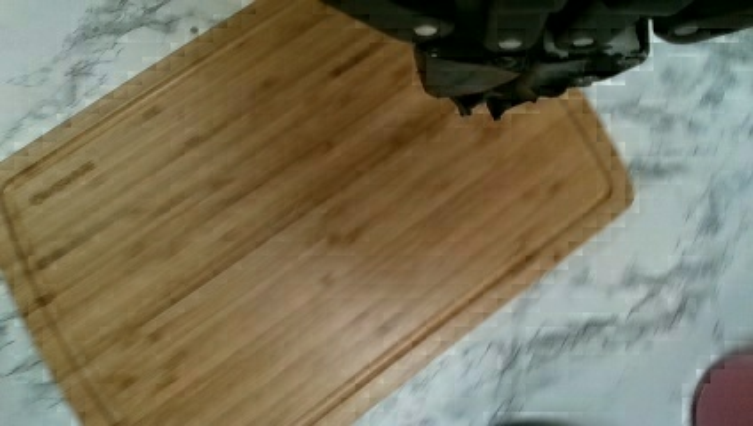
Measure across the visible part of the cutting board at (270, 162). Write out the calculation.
Actual size: about 29.6 cm
Edge pixels: (194, 41), (407, 377)
Size in the image = sqrt((407 - 194)^2 + (377 - 41)^2) = 398 px
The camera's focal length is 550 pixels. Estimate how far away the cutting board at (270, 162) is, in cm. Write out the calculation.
Distance = focal length * actual size / size in the image = 550 * 29.6 / 398 = 40.9 cm
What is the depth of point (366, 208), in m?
0.40
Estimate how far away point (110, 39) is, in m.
0.43
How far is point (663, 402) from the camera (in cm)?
39.7
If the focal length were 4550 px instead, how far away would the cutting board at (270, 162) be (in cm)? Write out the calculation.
Distance = focal length * actual size / size in the image = 4550 * 29.6 / 398 = 338.4 cm
